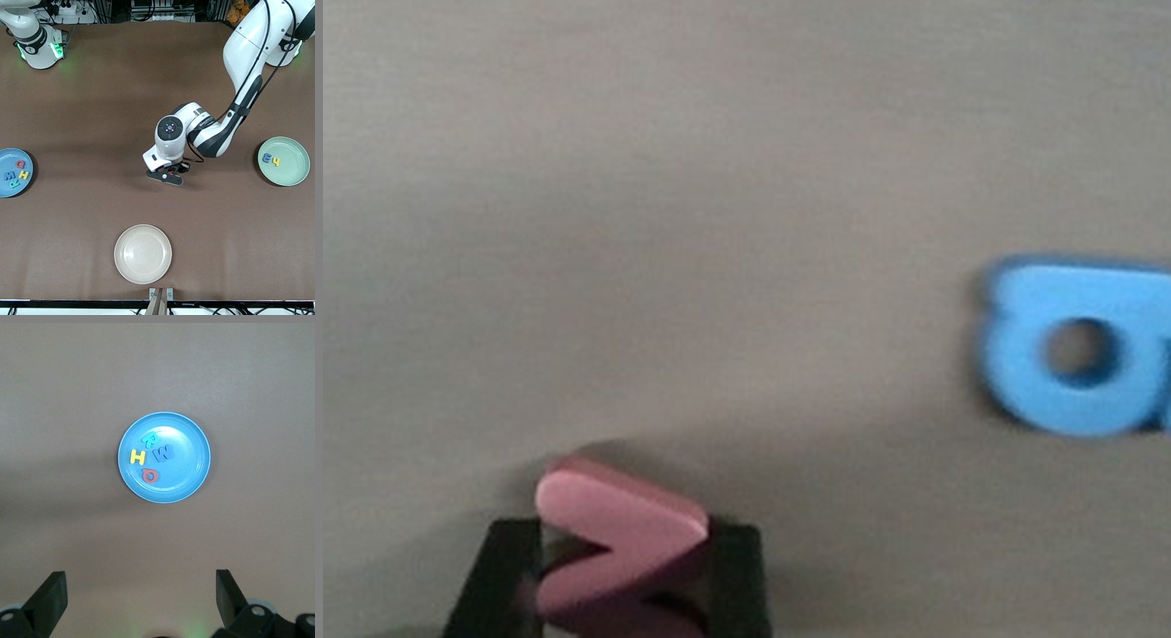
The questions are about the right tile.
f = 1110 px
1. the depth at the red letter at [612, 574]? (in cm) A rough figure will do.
15cm from the camera.
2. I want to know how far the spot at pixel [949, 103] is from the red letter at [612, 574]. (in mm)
approx 78mm
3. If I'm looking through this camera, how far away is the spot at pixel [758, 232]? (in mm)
It's about 156mm away.
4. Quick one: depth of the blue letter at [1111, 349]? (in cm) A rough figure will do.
I'd estimate 16cm.
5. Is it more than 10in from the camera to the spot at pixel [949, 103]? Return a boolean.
False
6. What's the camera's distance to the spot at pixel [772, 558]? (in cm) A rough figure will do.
17cm from the camera.
